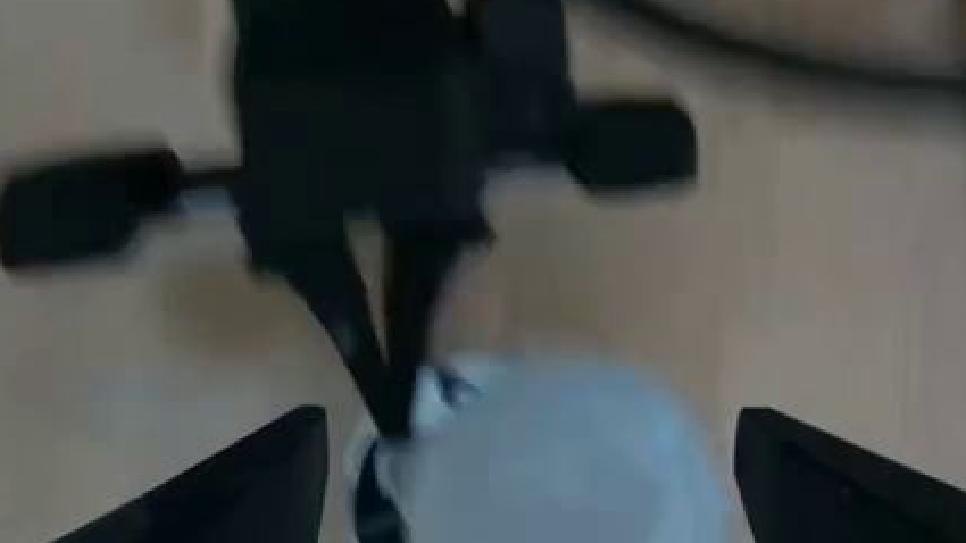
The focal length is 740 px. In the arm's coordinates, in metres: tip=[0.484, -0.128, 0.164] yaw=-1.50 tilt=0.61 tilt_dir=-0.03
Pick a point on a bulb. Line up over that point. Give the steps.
Bulb: pixel (555, 519)
Spot straight below the gripper: (494, 449)
Gap right in the picture ~ 0.012 m
Gap up in the picture ~ -0.014 m
Picture right, in the arm's axes = (cos(yaw), sin(yaw)) = (cos(-1.50), sin(-1.50)) = (0.071, -0.997)
Picture up, in the arm's axes = (-sin(yaw), cos(yaw)) = (0.997, 0.071)
Move = gap right * picture right + gap up * picture up = 0.012 * (0.071, -0.997) + (-0.014) * (0.997, 0.071) = (-0.013, -0.013) m
Goal = tip + move = (0.484, -0.128) + (-0.013, -0.013) = (0.471, -0.141) m
Length of the move = sqrt((-0.013)**2 + (-0.013)**2) = 0.018 m
Lined up before moving (within 0.02 m)? 0.018 < 0.02, so yes
